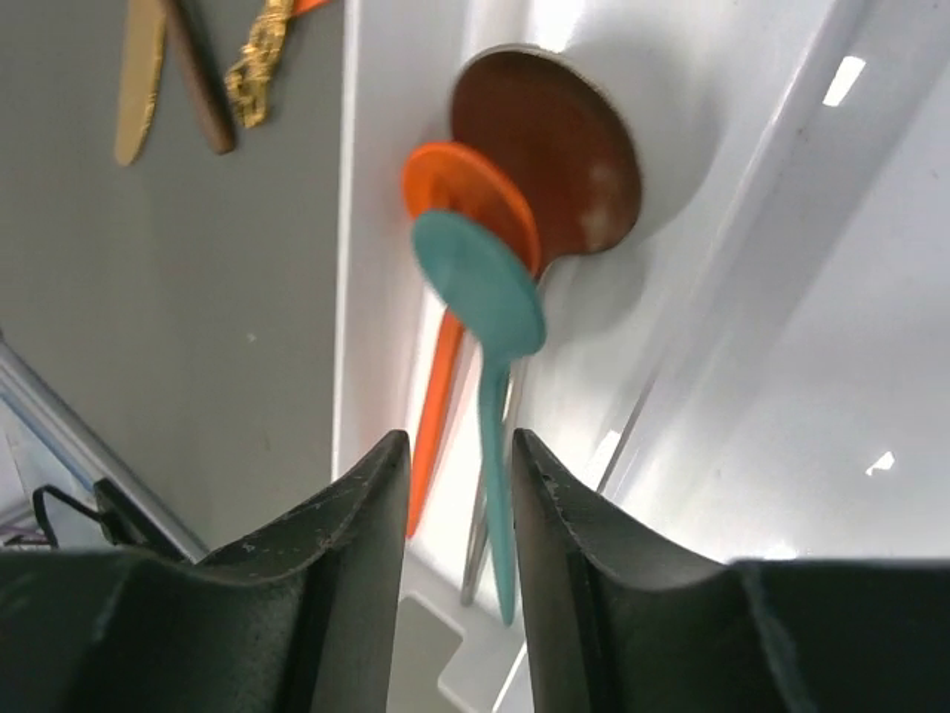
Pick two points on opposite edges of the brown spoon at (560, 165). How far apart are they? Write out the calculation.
Physical span ≈ 4.7 cm
Edge pixels: (488, 51), (612, 247)
Span in the image = √((612 − 488)² + (247 − 51)²) = 232 px
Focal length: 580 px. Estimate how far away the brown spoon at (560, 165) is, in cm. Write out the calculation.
Distance = focal length × physical span / span in the image = 580 × 4.7 / 232 = 11.8 cm
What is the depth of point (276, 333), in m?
0.25
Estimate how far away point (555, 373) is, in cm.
16.6
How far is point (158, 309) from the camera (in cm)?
30.4
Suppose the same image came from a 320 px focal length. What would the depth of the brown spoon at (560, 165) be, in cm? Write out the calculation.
Distance = focal length × physical span / span in the image = 320 × 4.7 / 232 = 6.5 cm
